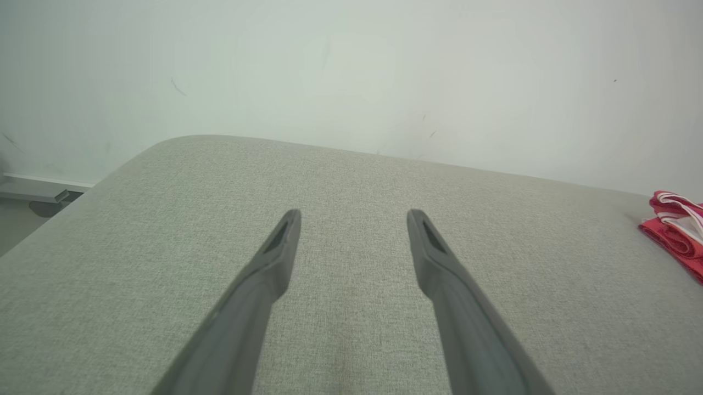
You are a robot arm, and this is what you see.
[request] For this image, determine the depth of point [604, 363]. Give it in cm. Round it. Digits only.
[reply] 19
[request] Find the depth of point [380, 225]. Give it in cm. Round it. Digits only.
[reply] 28
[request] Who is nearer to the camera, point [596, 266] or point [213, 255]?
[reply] point [213, 255]
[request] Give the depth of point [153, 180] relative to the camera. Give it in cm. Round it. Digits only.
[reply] 31
